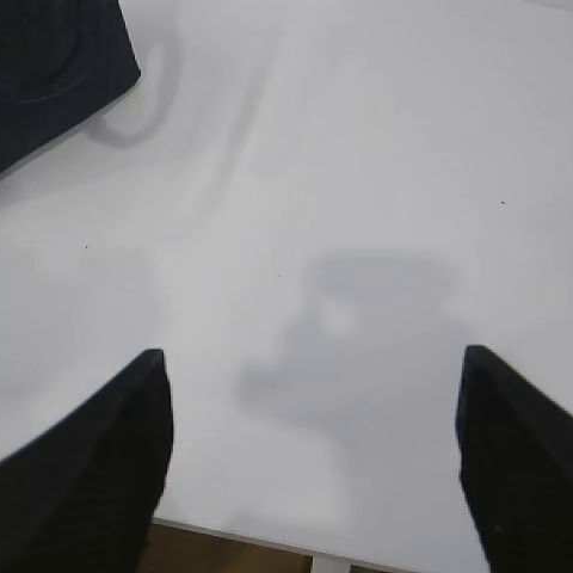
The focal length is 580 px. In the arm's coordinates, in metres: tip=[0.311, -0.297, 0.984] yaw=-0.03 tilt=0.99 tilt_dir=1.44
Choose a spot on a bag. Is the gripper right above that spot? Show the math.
Bag: pixel (25, 68)
Spot straight below the gripper: (238, 536)
Error right in the picture: about -0.142 m
Error up in the picture: about 0.240 m
Picture right, in the arm's axes = (cos(yaw), sin(yaw)) = (cos(-0.03), sin(-0.03)) = (1.000, -0.030)
Picture up, in the arm's axes = (-sin(yaw), cos(yaw)) = (0.030, 1.000)
Move = error right * picture right + error up * picture up = -0.142 * (1.000, -0.030) + 0.240 * (0.030, 1.000) = (-0.135, 0.244) m
Goal = tip + move = (0.311, -0.297) + (-0.135, 0.244) = (0.176, -0.053) m
Length of the move = sqrt((-0.135)^2 + 0.244^2) = 0.279 m
Lined up (within 0.02 m)? 0.279 >= 0.02, so no
